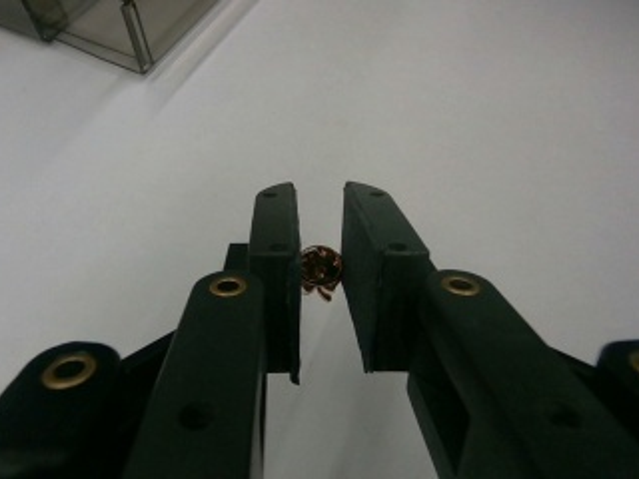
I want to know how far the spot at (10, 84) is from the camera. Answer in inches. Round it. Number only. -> 7
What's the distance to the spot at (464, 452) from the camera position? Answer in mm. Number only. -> 64
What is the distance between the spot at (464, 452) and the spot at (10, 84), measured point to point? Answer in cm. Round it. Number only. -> 22
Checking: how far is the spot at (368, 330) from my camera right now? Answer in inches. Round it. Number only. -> 3
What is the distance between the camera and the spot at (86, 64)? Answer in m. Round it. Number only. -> 0.19
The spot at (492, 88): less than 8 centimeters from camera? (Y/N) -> N
